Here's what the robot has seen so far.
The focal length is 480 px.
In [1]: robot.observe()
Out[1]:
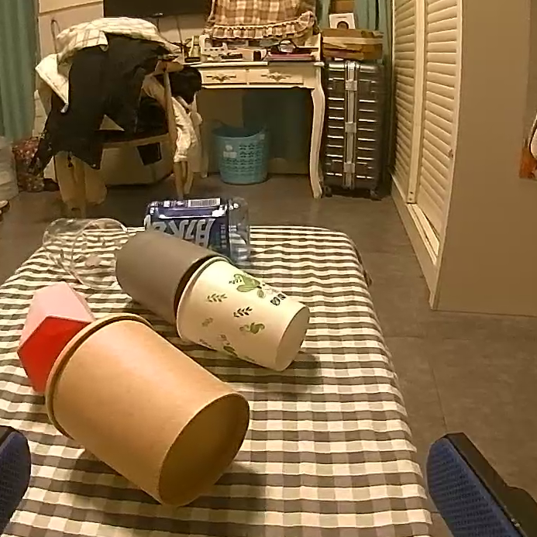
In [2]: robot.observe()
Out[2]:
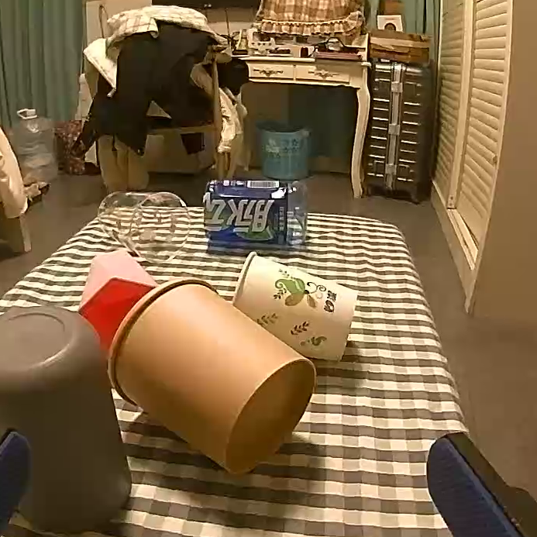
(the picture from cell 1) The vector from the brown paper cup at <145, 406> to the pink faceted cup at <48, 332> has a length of 119 mm.
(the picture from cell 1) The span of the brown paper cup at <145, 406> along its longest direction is 111 mm.
